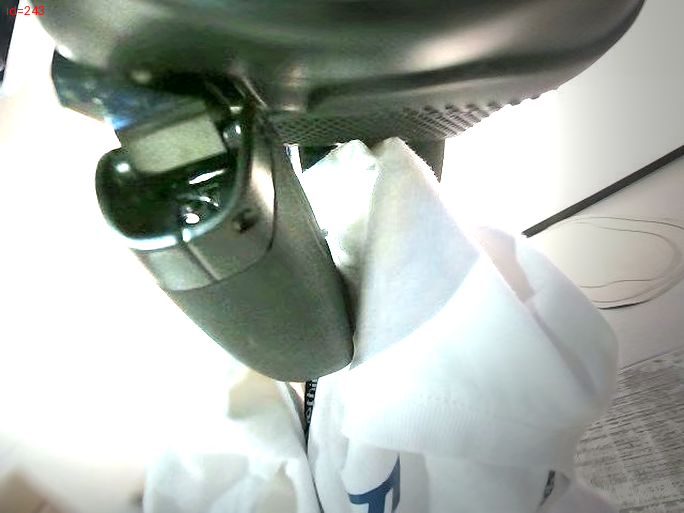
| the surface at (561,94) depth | 1.9m |
